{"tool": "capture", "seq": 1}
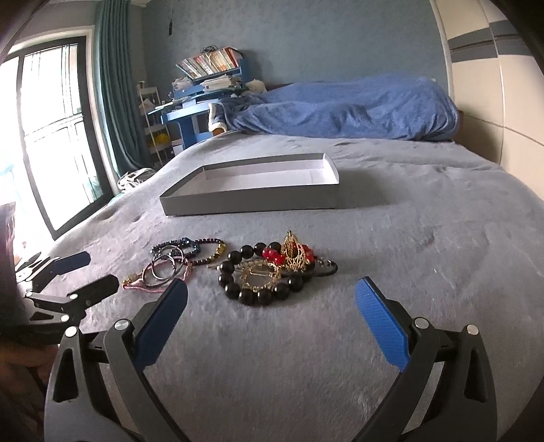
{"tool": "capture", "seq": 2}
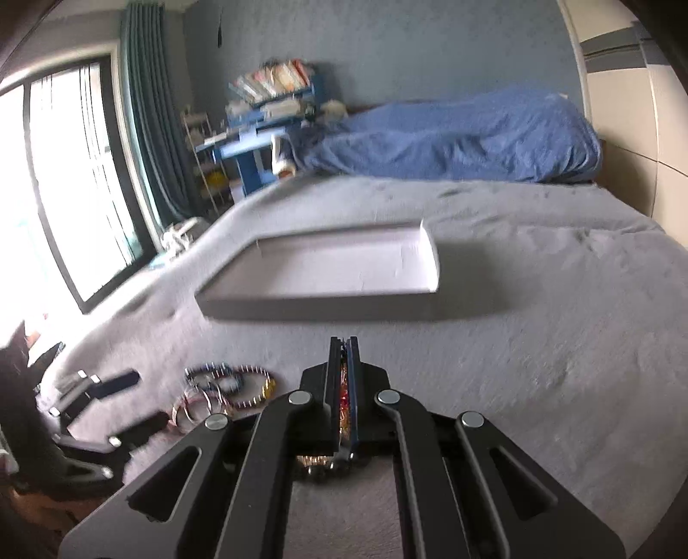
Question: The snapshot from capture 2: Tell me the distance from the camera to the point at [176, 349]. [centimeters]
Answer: 27.5 cm

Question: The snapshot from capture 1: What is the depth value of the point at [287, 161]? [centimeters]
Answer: 44.5 cm

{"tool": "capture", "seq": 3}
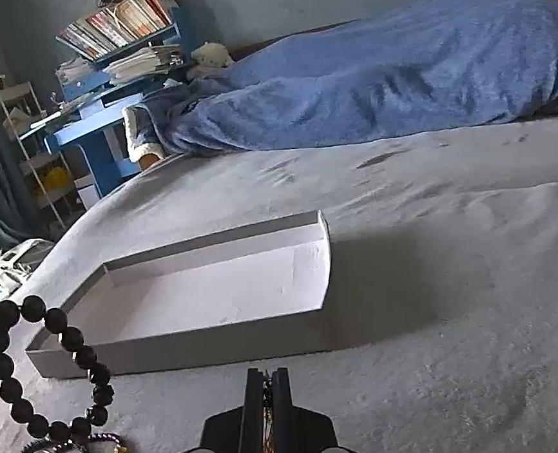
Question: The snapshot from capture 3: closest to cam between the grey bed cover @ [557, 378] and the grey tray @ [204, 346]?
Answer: The grey bed cover

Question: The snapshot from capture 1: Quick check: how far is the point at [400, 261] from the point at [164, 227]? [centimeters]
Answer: 33.0 cm

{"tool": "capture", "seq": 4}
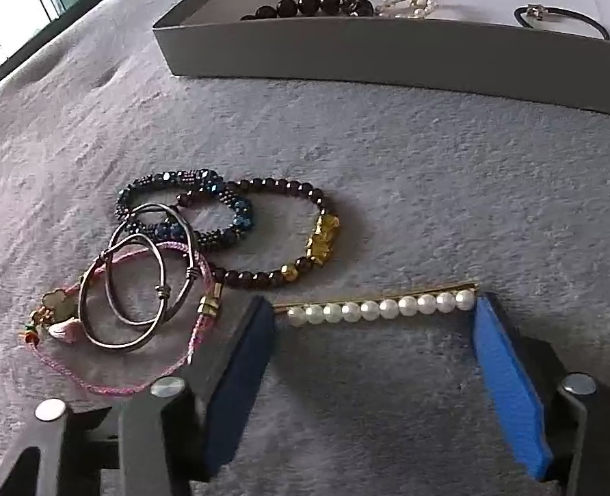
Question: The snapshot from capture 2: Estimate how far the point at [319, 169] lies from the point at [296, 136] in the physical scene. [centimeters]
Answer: 22.3 cm

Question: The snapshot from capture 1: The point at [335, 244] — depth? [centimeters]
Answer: 22.0 cm

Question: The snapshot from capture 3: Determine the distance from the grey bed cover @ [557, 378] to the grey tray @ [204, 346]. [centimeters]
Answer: 24.7 cm

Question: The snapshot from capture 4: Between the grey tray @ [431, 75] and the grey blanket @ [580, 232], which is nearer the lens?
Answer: The grey blanket

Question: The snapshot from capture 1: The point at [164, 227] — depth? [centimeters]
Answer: 30.9 cm

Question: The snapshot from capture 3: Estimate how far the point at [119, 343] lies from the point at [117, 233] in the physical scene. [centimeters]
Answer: 46.2 cm

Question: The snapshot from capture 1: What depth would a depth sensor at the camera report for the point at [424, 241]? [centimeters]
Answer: 19.4 cm

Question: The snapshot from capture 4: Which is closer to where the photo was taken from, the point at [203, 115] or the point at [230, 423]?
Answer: The point at [230, 423]

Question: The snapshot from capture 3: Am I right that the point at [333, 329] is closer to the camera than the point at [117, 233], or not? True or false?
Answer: True

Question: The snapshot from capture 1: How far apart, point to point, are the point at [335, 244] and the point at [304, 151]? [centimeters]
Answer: 47.8 cm

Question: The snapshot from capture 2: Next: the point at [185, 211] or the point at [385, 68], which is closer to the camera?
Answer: The point at [385, 68]

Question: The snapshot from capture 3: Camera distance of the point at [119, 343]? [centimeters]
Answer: 28.7 cm

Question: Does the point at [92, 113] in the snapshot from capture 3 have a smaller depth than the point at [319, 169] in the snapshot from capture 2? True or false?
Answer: False

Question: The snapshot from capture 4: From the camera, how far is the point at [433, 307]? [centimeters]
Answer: 11.5 cm

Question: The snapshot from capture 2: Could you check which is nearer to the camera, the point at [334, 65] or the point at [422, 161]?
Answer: The point at [422, 161]

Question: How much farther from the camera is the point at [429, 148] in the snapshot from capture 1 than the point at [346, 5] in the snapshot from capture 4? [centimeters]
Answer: 37.2 cm

